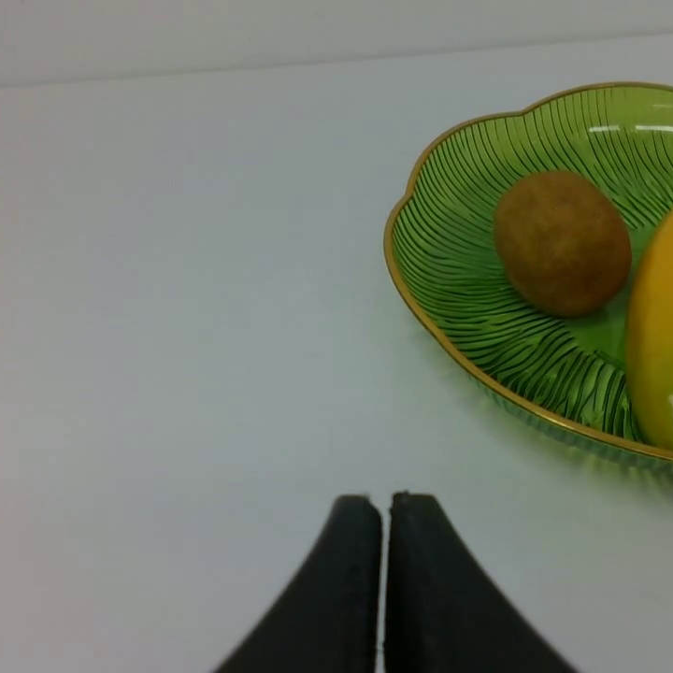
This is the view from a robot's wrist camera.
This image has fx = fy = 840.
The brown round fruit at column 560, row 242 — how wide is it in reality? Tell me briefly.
Approximately 4.8 cm.

